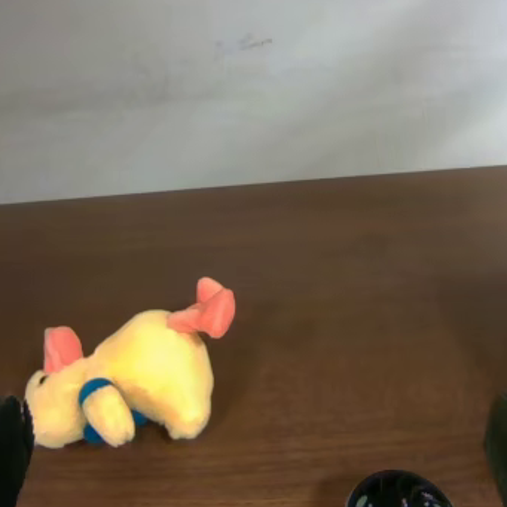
Q: Advance the TCP 26 centimetres along its approach direction: would it remain short of the plush animal?
1. No
2. Yes
A: 1.
Q: Tell me the sideways distance I'd have to cover to line up with the plush animal.
1. right: 7.0 centimetres
2. left: 7.0 centimetres
A: 2.
